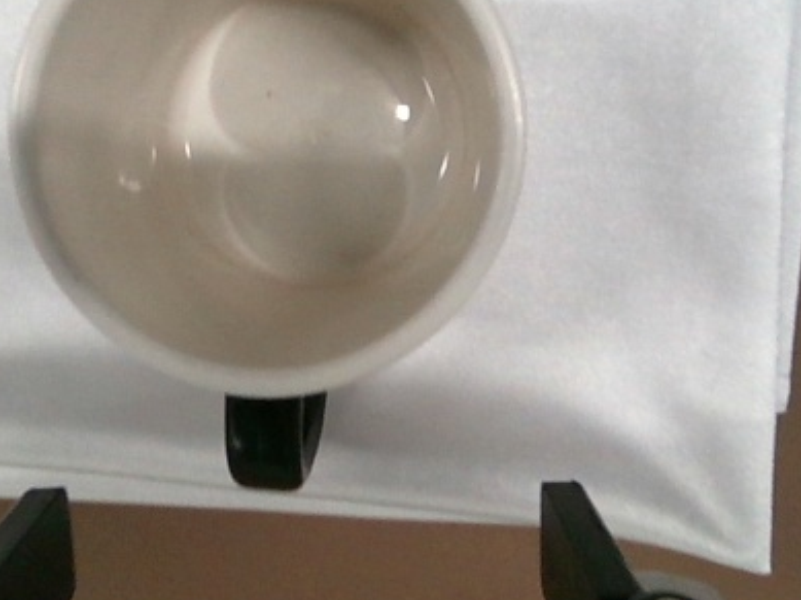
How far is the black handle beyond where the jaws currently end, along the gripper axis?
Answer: About 16 millimeters along the axis.
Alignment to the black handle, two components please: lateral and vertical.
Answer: It needs 9 millimeters left and 6 millimeters up.
